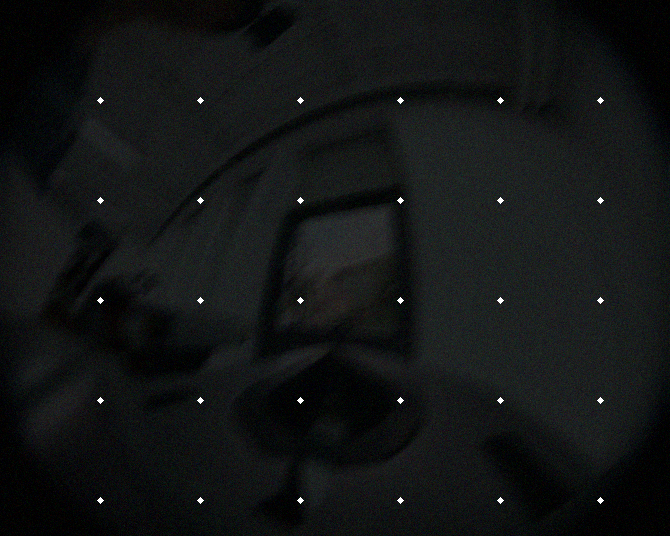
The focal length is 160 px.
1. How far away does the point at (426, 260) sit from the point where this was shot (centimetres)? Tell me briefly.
Maybe 37.2 centimetres.
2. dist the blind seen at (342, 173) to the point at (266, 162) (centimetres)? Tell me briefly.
Around 96.3 centimetres, point to point.
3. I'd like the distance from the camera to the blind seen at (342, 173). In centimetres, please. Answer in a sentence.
It's roughly 96.2 centimetres from the lens.
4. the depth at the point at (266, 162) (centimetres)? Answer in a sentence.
Its depth is about 135.5 centimetres.
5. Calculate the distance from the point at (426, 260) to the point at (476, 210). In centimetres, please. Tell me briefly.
Roughly 23.5 centimetres.
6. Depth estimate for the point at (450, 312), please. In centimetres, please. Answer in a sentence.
Its depth is about 30.9 centimetres.
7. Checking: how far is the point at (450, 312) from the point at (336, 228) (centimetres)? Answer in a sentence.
The distance is about 84.3 centimetres.
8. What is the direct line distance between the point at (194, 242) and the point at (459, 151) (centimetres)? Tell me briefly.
Straight line: 195.7 centimetres.
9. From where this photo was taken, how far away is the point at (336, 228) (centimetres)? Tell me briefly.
102.1 centimetres or so.
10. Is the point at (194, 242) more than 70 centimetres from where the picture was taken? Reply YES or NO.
YES.
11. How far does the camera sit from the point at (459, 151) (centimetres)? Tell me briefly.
Looks like 45.7 centimetres.
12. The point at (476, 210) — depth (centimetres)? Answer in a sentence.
I'd estimate 35.9 centimetres.
